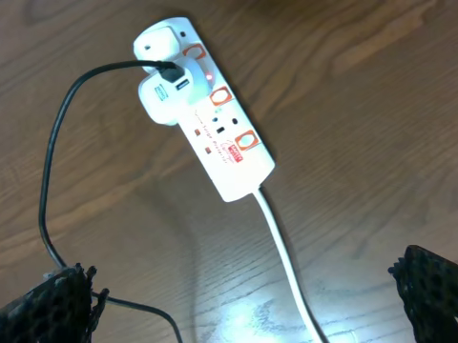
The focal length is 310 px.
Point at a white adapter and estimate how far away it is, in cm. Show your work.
Location: (194, 103)
Endpoints: (145, 29), (246, 194)
Size in the image = √((246 - 145)² + (194 - 29)²) = 193 px
Actual size ≈ 20.7 cm
Depth = focal length × actual size / size in the image = 310 × 20.7 / 193 = 33.2 cm
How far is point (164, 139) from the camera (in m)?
0.356
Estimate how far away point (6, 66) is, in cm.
38.6
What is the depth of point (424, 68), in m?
0.310
